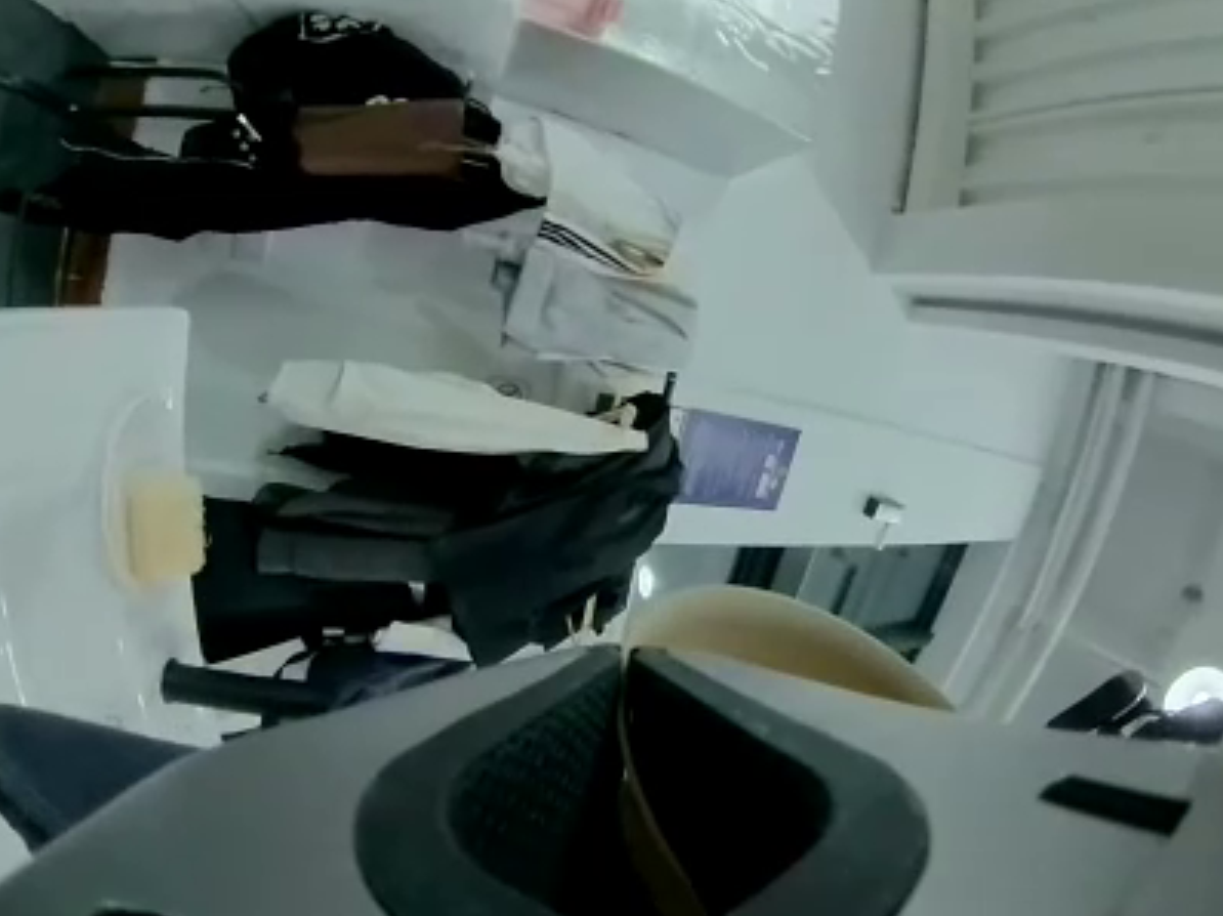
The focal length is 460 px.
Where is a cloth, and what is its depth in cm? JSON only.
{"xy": [382, 404], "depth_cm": 65.2}
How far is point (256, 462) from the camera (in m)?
0.955
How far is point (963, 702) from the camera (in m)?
2.844
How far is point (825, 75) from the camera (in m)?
0.844
